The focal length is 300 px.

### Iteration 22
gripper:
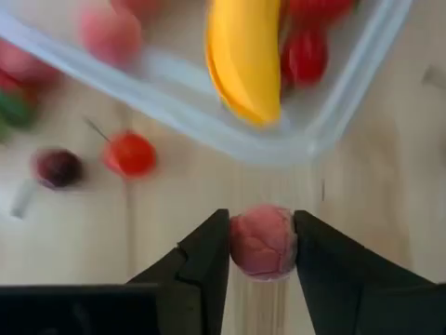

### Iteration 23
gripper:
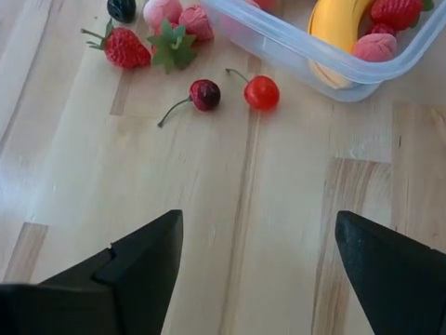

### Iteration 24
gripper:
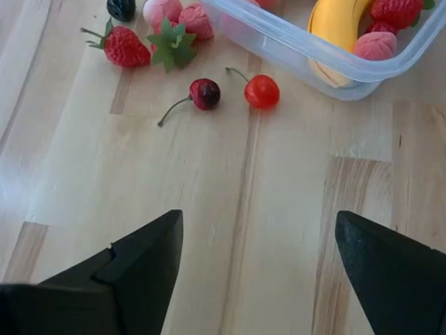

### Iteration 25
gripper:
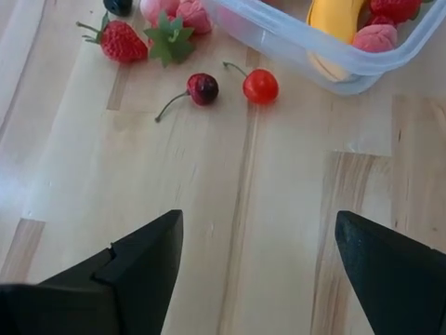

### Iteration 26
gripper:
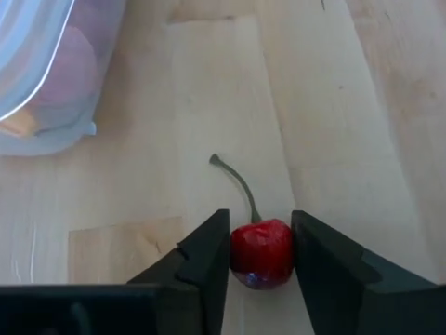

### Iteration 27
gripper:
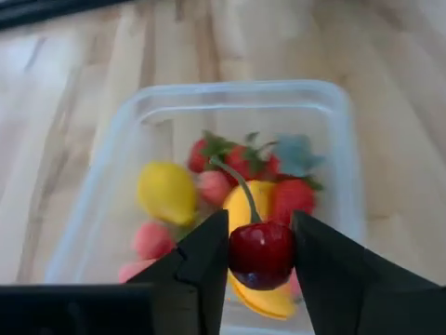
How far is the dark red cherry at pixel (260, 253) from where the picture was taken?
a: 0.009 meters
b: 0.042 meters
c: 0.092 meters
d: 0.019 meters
c
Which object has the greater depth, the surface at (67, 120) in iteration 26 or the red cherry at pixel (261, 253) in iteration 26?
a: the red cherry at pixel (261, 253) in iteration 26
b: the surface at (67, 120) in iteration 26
b
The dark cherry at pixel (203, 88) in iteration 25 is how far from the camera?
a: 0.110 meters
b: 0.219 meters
b
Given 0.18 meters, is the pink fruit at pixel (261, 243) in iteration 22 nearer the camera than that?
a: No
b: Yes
b
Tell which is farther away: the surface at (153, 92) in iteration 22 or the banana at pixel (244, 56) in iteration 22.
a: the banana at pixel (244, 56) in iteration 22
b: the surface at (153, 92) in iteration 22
b
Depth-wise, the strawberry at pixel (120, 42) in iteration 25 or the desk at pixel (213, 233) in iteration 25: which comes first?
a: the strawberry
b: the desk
b
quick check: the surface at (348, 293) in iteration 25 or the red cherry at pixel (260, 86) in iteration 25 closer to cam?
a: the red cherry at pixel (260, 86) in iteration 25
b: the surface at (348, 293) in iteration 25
b
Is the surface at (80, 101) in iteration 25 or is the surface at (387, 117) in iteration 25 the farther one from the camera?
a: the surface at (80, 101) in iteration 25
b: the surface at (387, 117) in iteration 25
a
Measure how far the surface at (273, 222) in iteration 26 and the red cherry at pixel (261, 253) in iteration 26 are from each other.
0.012 meters
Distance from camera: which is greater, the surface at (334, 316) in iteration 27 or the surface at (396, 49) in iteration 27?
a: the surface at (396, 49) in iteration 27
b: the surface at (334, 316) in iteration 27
a
